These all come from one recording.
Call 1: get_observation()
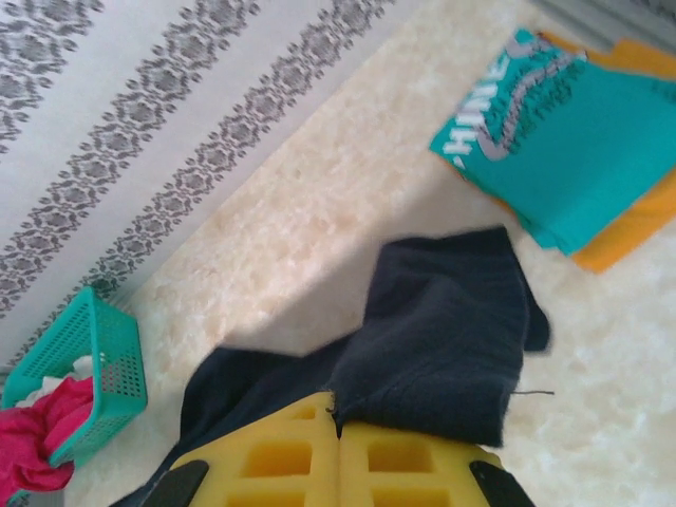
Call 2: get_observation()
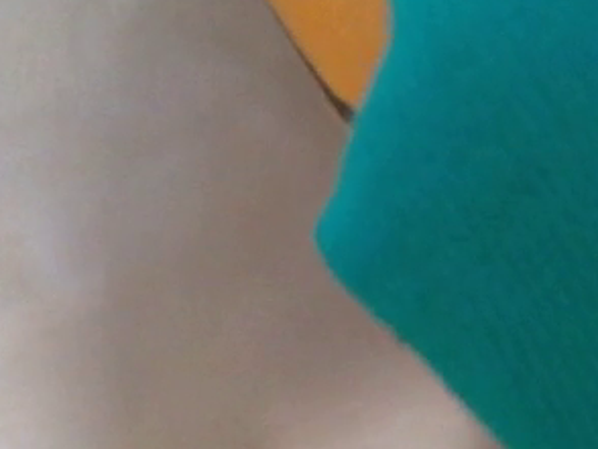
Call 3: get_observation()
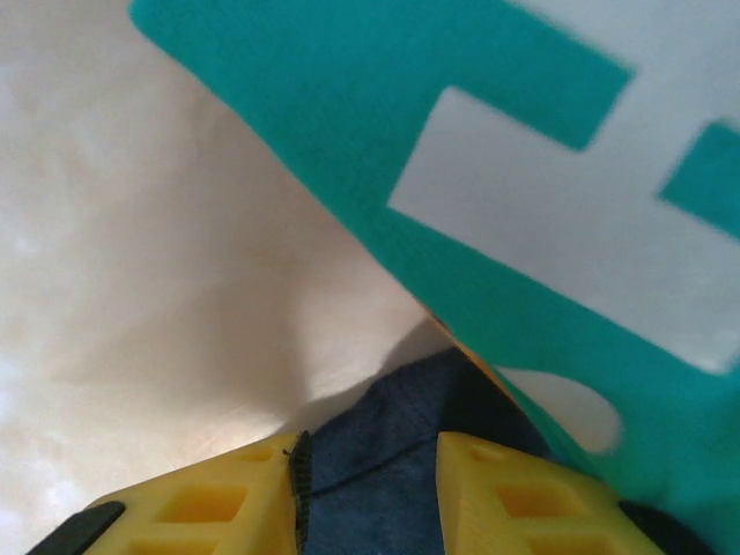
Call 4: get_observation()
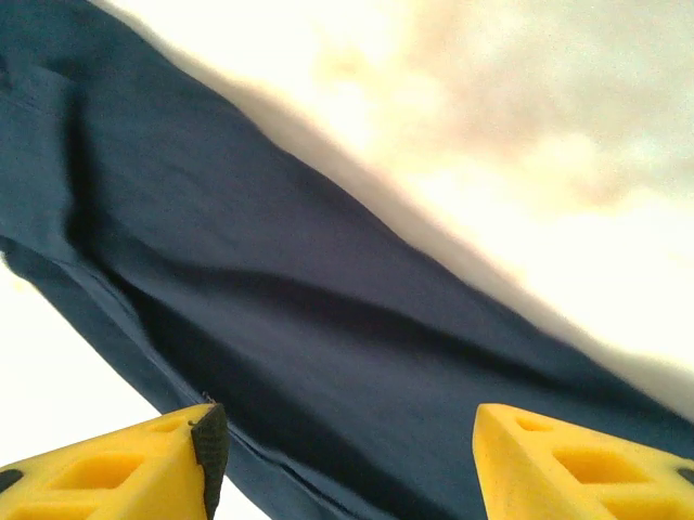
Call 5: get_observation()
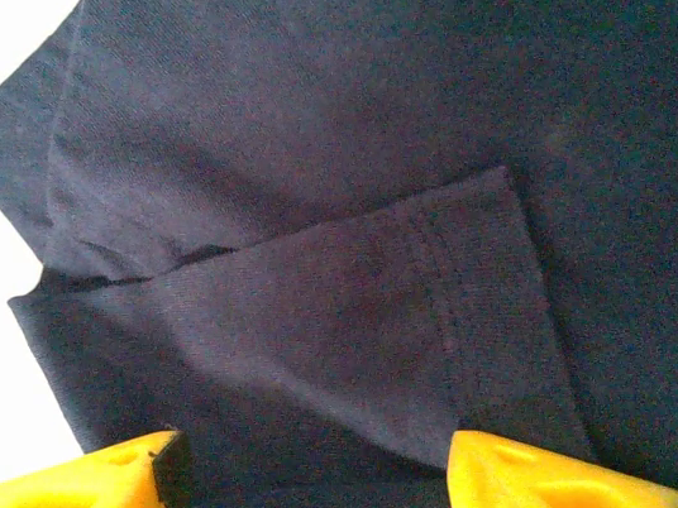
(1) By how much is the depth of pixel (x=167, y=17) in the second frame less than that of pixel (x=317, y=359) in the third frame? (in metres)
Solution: 0.021 metres
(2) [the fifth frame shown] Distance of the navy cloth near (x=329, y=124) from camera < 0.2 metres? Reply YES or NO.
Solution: YES
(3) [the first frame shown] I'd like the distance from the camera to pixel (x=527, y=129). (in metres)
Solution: 0.390 metres
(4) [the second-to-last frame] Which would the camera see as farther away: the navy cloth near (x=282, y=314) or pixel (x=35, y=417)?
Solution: Pixel (x=35, y=417)
